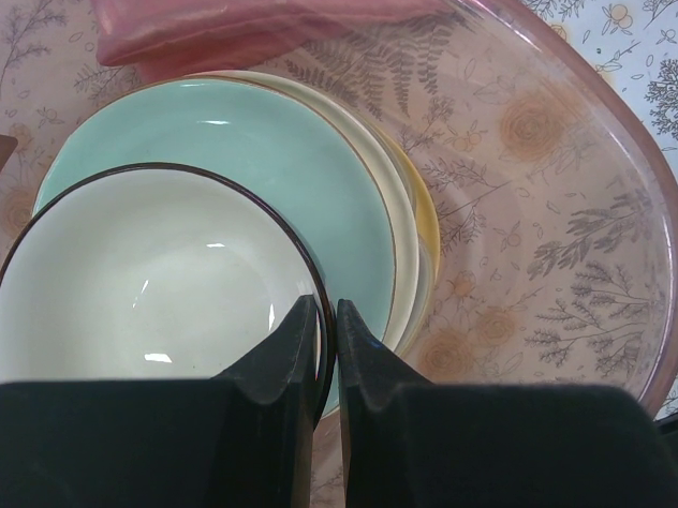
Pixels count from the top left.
Between pixel x=450, y=89 and pixel x=137, y=328, which is further from where the shot was taken?
pixel x=450, y=89
Please report the distance between the lens and pixel x=468, y=327. (Unit: inches) A rough figure will do. Digits only.
12
Need to know if pixel x=138, y=106 is further from the camera than pixel x=360, y=94. Reply YES or NO.
NO
Has pixel x=554, y=239 got more than 20 in of space between it and the camera? Reply YES or NO.
NO
